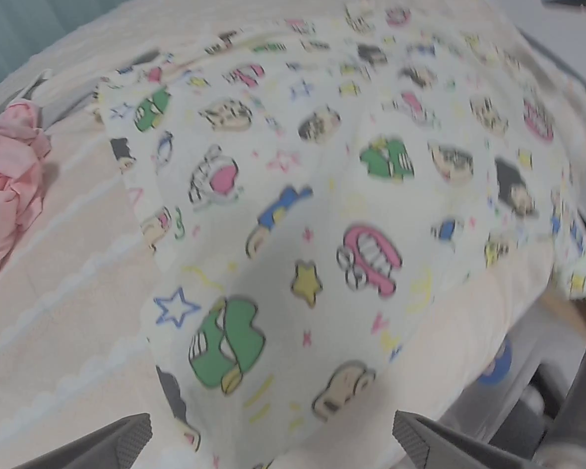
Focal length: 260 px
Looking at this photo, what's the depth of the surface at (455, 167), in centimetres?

The camera is 20.4 centimetres from the surface at (455, 167).

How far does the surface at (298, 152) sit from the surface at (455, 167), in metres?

Best guess: 0.133 metres.

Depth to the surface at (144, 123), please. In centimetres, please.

23.7 centimetres.

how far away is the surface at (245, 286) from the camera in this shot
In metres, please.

About 0.148 metres.

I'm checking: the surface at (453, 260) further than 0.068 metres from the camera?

yes

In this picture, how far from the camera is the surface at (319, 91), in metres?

Maybe 0.247 metres.

